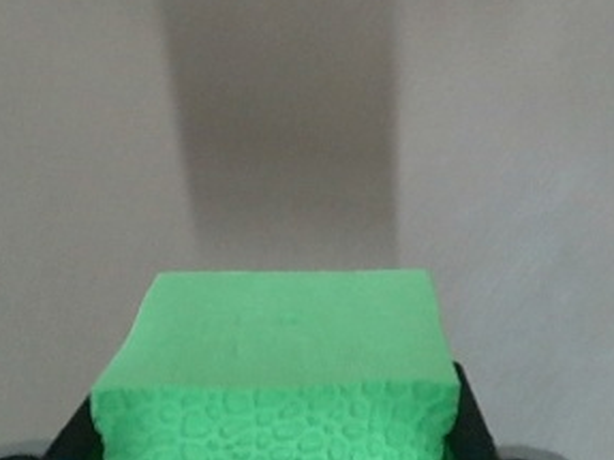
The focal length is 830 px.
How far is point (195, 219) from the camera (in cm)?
25.6
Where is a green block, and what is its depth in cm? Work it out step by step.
Location: (277, 407)
Edge pixels: (105, 447), (443, 447)
Apparent size = 443 - 105 = 338 px
Physical size ~ 5.4 cm
Distance = focal length * physical size / apparent size = 830 * 5.4 / 338 = 13.3 cm
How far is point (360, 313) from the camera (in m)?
0.16
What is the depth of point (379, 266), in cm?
25.2
